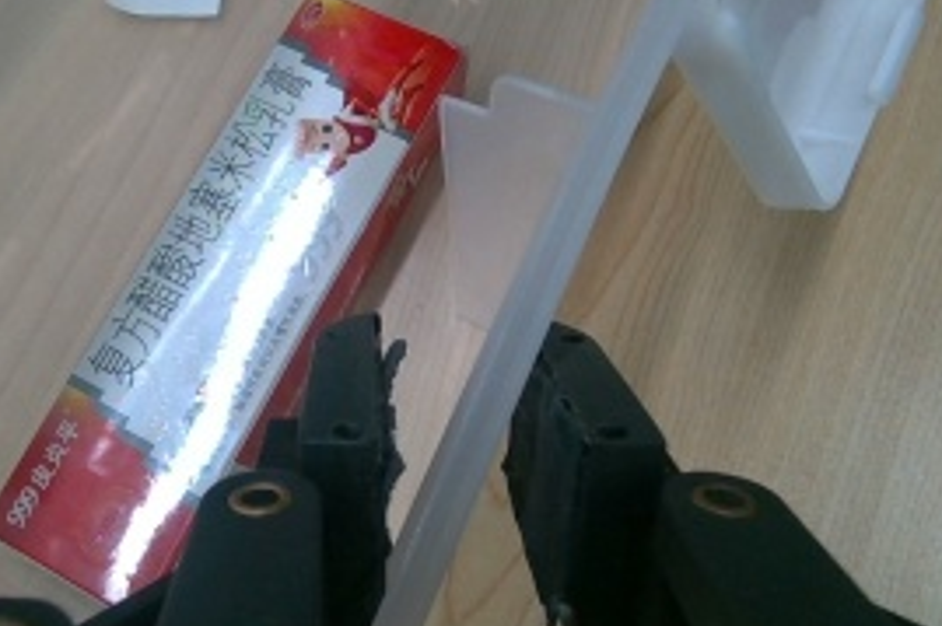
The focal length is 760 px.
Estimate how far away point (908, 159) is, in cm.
18.1
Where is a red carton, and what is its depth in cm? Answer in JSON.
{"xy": [292, 208], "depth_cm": 16.2}
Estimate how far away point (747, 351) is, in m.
0.172
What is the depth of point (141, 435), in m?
0.153
